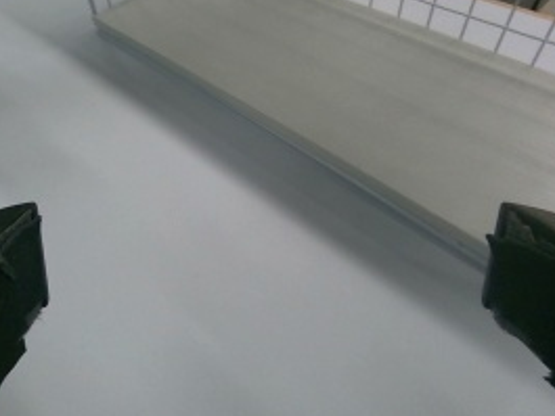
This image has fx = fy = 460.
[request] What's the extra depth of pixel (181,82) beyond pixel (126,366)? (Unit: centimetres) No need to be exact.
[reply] 13
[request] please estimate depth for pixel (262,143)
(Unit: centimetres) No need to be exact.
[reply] 30
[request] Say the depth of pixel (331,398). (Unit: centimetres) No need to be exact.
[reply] 20
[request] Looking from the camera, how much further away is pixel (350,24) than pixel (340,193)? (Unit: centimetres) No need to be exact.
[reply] 8
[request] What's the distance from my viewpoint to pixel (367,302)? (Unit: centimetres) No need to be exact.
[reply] 23
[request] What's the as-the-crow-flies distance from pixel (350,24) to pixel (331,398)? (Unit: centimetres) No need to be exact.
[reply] 27
